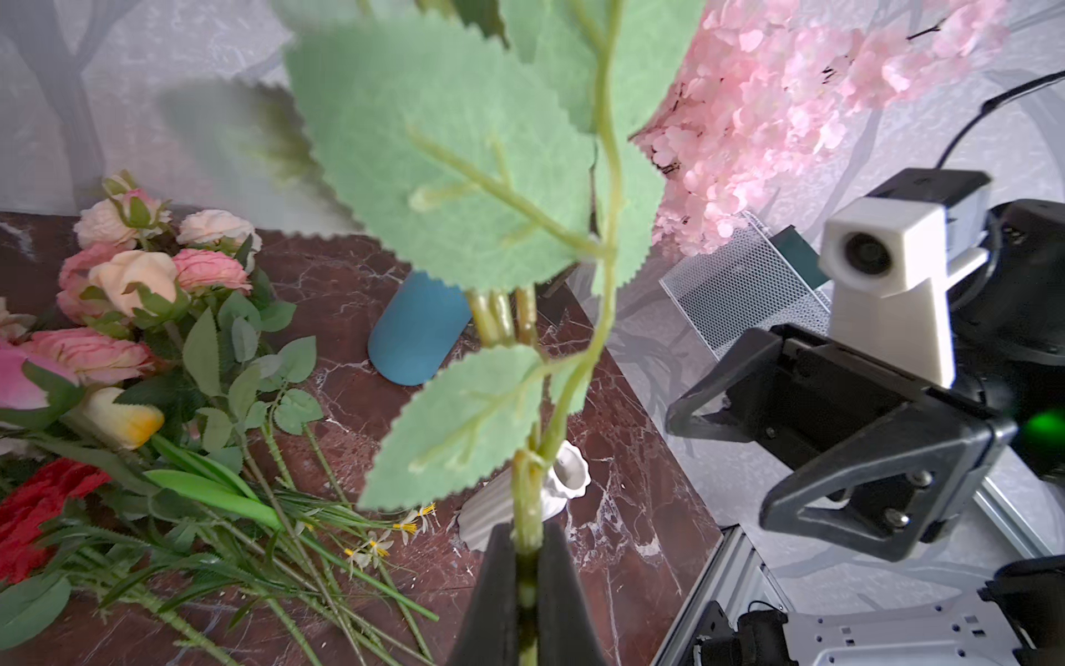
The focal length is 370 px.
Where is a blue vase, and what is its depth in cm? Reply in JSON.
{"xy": [412, 354], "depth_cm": 45.9}
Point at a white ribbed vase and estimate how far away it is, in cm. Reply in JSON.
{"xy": [486, 509], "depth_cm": 40.6}
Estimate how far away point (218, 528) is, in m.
0.294
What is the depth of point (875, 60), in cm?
40.8
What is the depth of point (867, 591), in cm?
69.2
